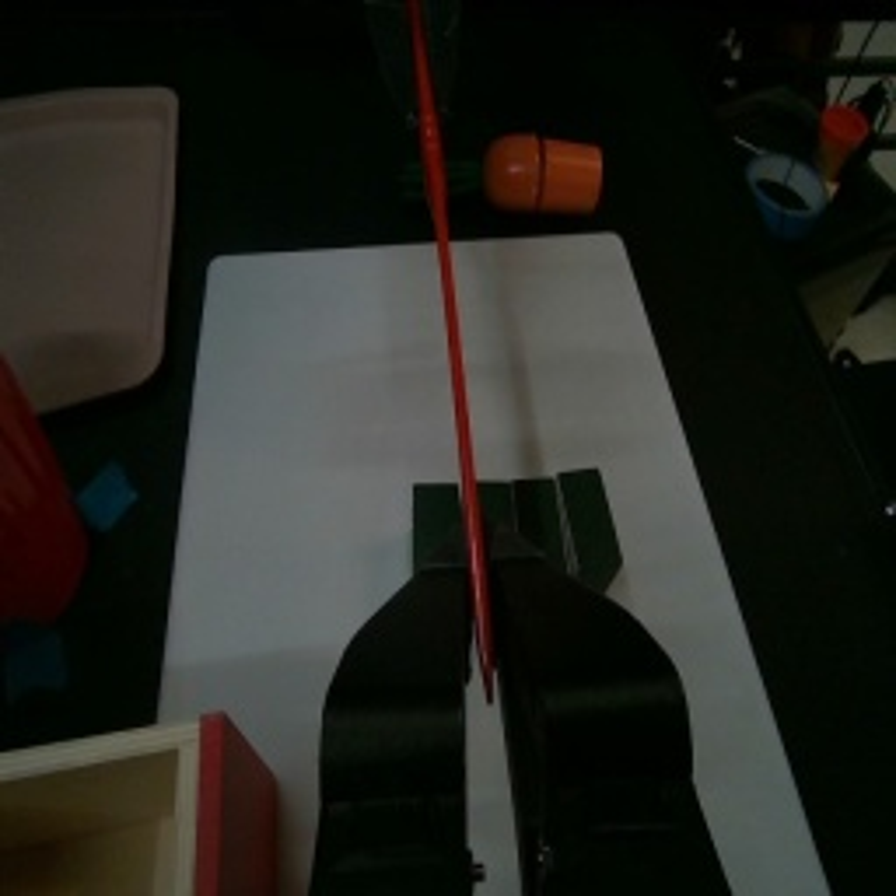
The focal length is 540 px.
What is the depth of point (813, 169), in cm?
55.6
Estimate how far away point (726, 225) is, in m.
0.388
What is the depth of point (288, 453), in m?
0.298
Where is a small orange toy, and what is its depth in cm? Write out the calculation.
Position in the image: (544, 166)
Edge pixels: (484, 173), (600, 173)
Apparent size = 600 - 484 = 116 px
Actual size: about 7.5 cm
Distance = focal length * actual size / apparent size = 540 * 7.5 / 116 = 34.9 cm
